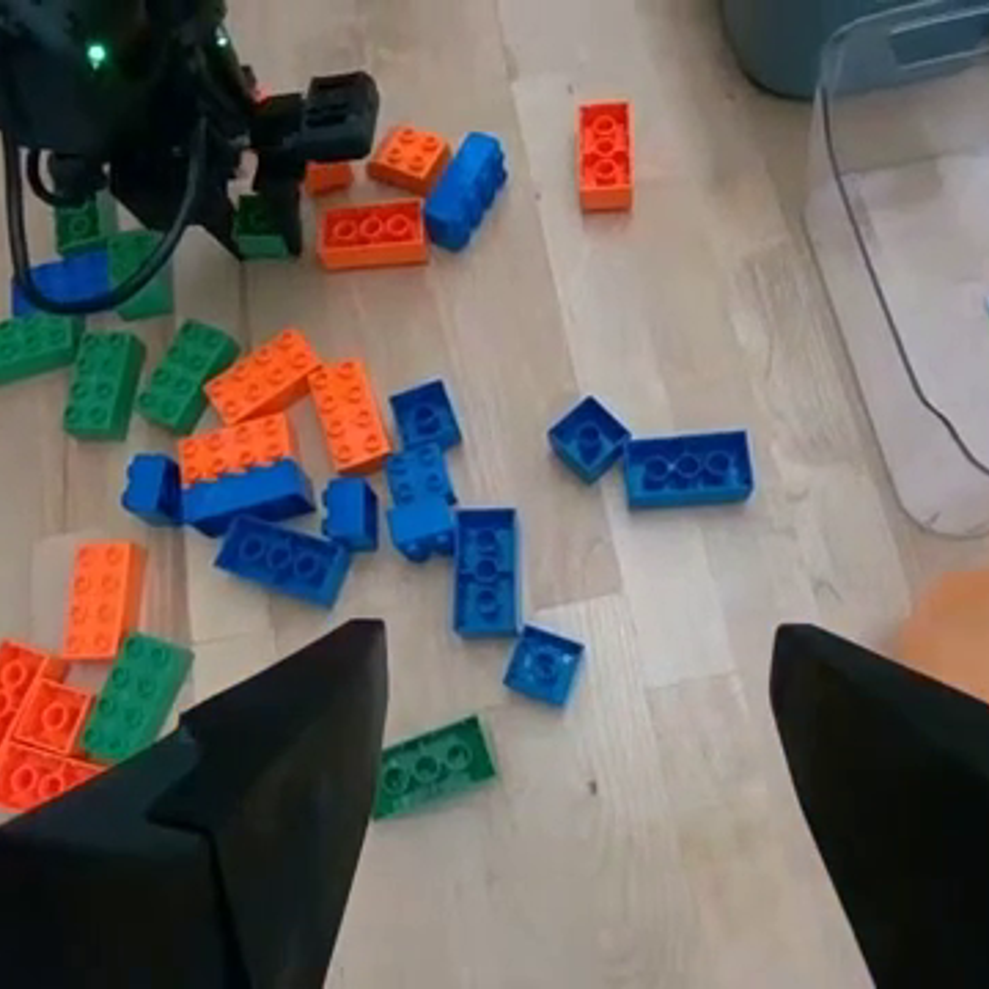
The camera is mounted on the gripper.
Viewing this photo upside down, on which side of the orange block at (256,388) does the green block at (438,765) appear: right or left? left
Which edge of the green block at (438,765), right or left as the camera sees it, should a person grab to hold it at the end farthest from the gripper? left
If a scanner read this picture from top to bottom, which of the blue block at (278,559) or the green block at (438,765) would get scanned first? the blue block
